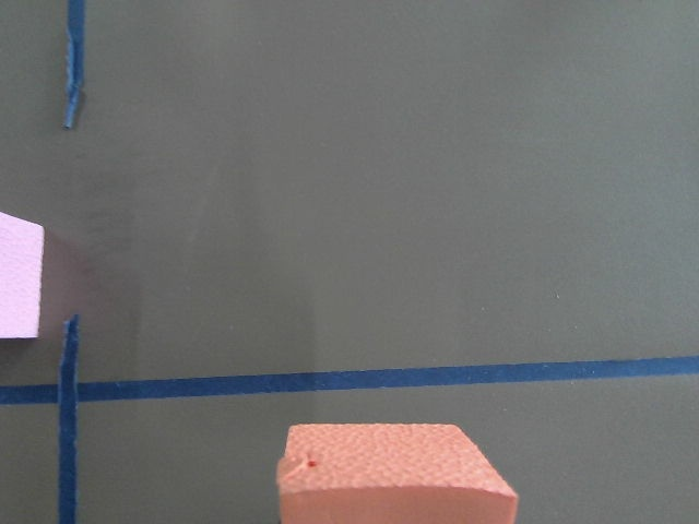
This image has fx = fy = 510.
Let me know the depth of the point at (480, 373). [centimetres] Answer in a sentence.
From where the picture was taken, the point at (480, 373) is about 27.9 cm away.
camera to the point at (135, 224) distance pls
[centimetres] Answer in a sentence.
From the lens, the point at (135, 224) is about 28.2 cm away.
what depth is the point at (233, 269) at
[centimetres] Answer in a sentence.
The point at (233, 269) appears at a camera distance of 28.1 cm.
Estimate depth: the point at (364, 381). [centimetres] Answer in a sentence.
The distance between the lens and the point at (364, 381) is 27.6 cm.
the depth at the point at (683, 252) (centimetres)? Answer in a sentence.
The estimated depth of the point at (683, 252) from the camera is 29.4 cm.
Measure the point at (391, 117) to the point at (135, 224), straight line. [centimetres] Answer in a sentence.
distance from the point at (391, 117) to the point at (135, 224) is roughly 15.7 cm
